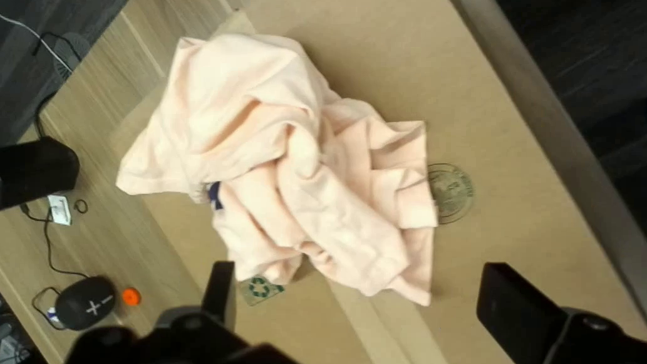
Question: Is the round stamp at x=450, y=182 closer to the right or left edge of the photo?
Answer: right

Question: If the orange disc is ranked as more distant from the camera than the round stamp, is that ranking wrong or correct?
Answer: correct

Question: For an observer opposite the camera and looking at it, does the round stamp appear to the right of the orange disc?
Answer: no

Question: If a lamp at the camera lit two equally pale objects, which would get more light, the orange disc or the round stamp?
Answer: the round stamp

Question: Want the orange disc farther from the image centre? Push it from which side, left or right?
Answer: right

